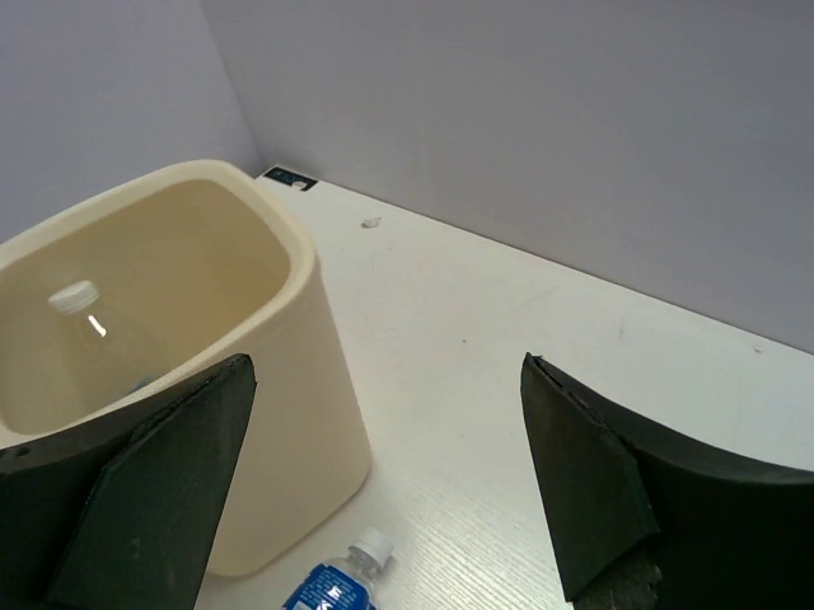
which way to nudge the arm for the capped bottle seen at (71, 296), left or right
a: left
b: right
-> a
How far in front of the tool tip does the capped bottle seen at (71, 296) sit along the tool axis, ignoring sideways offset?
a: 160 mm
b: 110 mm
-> a
